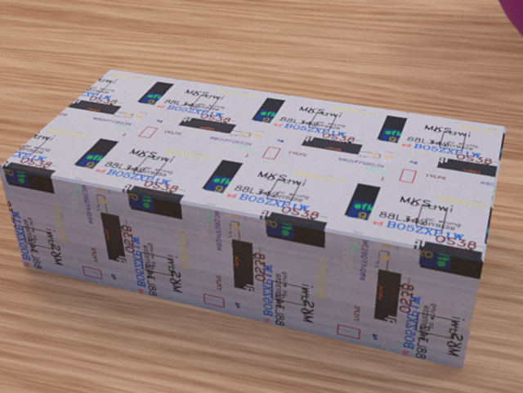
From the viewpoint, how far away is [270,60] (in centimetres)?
46.8

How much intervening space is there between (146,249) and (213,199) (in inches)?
1.45

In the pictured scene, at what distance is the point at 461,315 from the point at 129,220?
12.0cm

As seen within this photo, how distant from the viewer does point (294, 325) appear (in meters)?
0.277

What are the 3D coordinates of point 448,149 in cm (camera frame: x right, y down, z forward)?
(7.1, -1.8, 28.6)

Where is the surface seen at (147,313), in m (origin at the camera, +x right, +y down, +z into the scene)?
(-0.043, 0.044, 0.288)

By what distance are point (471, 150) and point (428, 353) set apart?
7.8cm

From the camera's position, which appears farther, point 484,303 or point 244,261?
point 484,303

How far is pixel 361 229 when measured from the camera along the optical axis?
0.247 m

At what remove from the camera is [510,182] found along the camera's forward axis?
355 mm

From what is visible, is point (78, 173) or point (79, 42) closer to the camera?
point (78, 173)

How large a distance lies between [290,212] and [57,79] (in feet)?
0.814

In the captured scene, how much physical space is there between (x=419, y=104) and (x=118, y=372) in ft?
0.772

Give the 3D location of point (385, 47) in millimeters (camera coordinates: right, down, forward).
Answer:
(79, -94, 481)

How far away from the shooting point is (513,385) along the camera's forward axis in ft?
0.841

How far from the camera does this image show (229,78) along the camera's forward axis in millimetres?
450

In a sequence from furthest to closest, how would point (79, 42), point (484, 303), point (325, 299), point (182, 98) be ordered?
point (79, 42)
point (182, 98)
point (484, 303)
point (325, 299)

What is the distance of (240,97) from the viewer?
323mm

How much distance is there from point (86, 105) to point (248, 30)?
0.211m

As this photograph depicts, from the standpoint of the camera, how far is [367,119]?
30.6cm

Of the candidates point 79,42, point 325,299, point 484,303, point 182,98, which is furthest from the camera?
point 79,42

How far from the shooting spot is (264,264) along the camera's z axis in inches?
10.43
